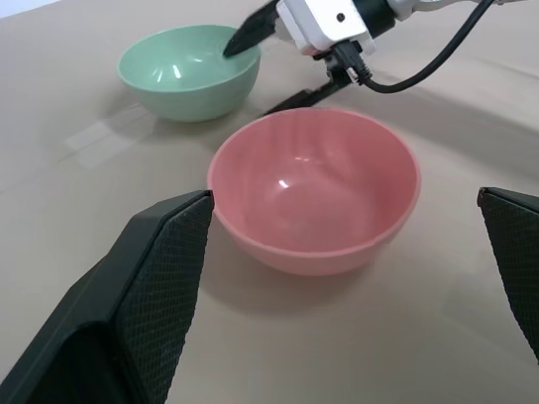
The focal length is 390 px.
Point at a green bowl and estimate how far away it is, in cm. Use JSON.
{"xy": [175, 71], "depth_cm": 40.1}
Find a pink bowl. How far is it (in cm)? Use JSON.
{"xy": [316, 186], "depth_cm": 29.5}
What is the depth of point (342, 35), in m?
0.254
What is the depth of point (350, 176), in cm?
29.5
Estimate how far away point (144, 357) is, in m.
0.064
